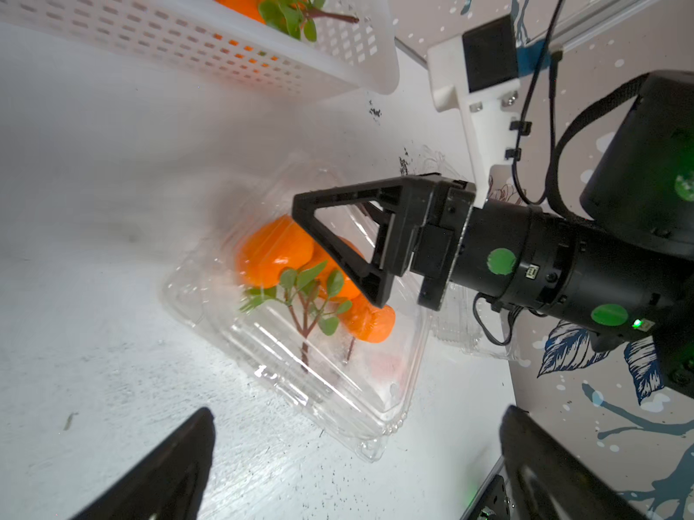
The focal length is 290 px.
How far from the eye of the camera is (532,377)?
649 mm

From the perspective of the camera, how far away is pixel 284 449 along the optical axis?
0.259 meters

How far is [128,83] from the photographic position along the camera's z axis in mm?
217

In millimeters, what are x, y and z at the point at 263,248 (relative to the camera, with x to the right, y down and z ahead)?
(-63, -8, 226)

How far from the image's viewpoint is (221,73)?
24.8 cm

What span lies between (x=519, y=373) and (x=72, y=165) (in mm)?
804

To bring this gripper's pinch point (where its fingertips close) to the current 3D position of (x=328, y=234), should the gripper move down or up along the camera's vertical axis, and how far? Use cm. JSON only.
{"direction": "up", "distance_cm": 6.3}

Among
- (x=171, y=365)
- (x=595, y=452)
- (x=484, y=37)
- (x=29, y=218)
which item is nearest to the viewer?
(x=484, y=37)

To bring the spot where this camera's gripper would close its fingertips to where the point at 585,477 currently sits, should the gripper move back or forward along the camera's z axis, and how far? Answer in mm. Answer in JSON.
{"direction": "back", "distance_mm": 31}

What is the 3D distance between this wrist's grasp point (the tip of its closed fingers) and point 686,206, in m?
0.150

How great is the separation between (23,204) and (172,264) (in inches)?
3.20

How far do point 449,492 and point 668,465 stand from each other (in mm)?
428

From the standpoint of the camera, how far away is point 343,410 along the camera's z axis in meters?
0.308

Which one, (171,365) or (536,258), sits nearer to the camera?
(536,258)

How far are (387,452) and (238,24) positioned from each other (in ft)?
1.286

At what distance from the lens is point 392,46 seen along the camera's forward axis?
0.960 feet

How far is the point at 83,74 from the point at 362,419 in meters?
0.363

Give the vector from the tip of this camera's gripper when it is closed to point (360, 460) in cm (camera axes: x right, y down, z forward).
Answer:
(1.1, 15.0, 21.7)

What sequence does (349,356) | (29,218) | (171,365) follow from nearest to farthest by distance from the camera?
(29,218)
(171,365)
(349,356)

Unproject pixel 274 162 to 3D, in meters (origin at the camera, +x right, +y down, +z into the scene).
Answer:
(-0.072, -0.092, 0.294)

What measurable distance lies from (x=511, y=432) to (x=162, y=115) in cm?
28.6

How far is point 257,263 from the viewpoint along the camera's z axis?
0.225 metres

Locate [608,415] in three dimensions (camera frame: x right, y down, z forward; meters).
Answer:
(0.504, 0.281, 0.552)

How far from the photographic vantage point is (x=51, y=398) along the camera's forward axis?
171mm

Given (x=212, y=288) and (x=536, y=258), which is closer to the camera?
(x=536, y=258)

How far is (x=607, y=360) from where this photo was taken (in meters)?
0.547

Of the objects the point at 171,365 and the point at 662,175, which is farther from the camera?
the point at 171,365
